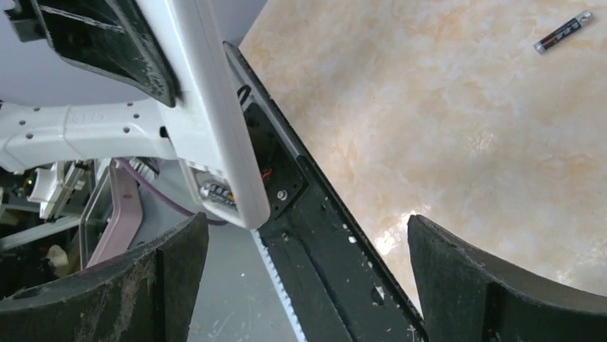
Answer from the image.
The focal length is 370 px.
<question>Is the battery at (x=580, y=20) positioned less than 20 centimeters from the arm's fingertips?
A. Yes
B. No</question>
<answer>B</answer>
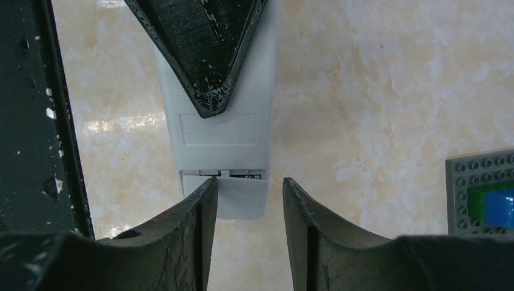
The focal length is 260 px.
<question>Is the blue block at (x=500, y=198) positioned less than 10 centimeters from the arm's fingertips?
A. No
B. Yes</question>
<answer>A</answer>
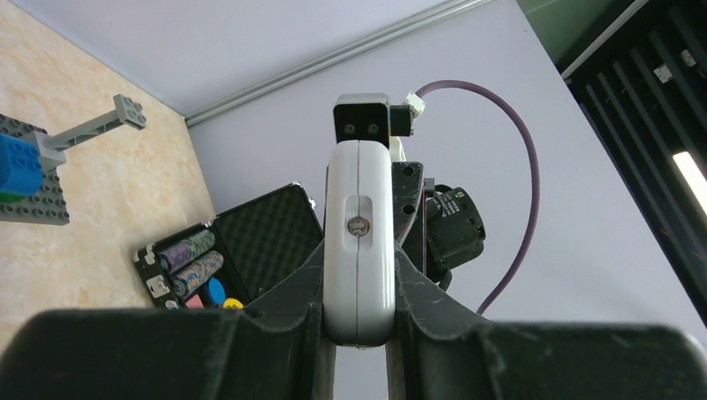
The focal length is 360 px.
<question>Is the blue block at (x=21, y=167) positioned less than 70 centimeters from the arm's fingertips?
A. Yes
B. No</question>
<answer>A</answer>
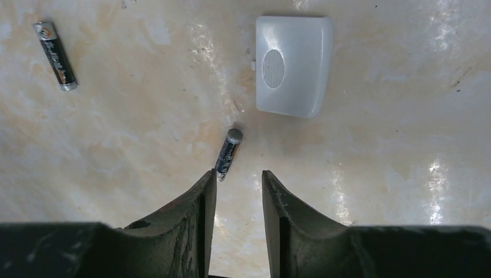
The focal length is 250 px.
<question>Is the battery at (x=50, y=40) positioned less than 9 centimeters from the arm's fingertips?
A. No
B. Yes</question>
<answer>A</answer>
